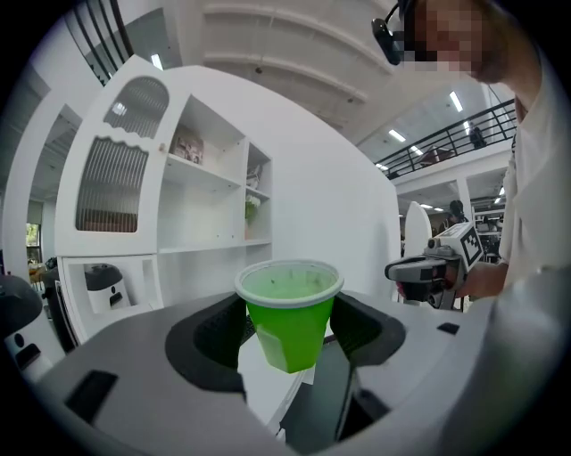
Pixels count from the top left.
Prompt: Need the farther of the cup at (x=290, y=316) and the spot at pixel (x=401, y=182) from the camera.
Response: The spot at pixel (x=401, y=182), by depth.

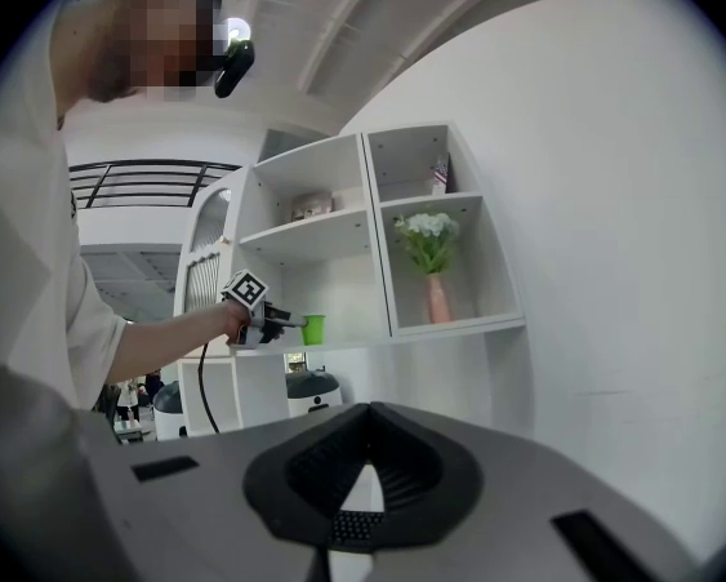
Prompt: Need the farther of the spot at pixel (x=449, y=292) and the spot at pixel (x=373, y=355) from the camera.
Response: The spot at pixel (x=373, y=355), by depth.

